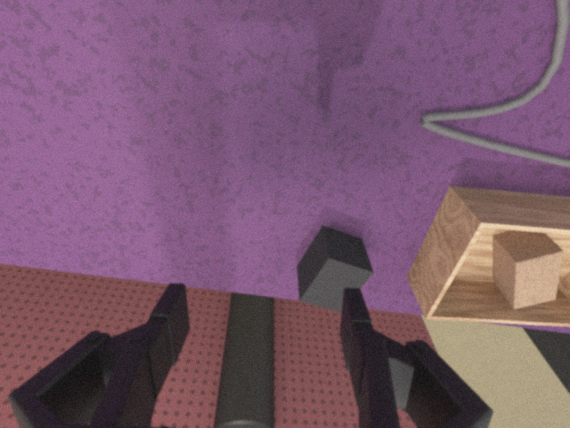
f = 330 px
### What's the depth to the spot at pixel column 409, row 74?
Depth: 21 centimeters.

### What's the depth to the tray at column 476, row 270?
Depth: 31 centimeters.

### What's the depth to the box at column 525, row 267?
Depth: 26 centimeters.

